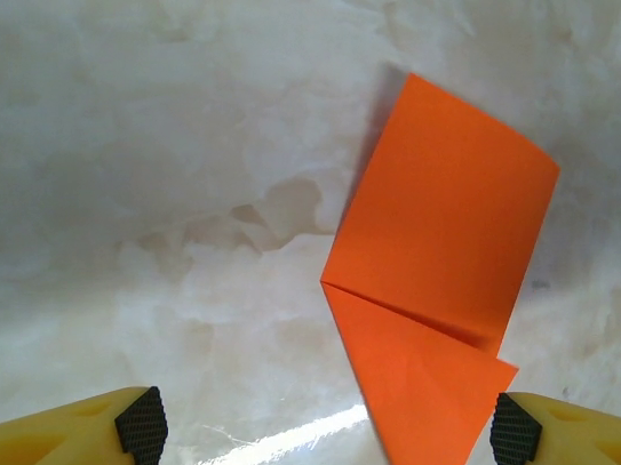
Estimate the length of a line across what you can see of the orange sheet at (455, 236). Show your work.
Actual size: about 16.4 cm
Edges: (373, 421), (505, 127)
Size in the image = sqrt((505 - 373)^2 + (421 - 127)^2) = 322 px
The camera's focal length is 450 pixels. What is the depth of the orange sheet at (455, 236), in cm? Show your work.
Distance = focal length * actual size / size in the image = 450 * 16.4 / 322 = 22.9 cm
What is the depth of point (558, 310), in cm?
26.7
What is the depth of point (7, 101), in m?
0.14
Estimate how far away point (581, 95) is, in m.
0.28
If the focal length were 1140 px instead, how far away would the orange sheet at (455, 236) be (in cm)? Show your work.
Distance = focal length * actual size / size in the image = 1140 * 16.4 / 322 = 58.1 cm
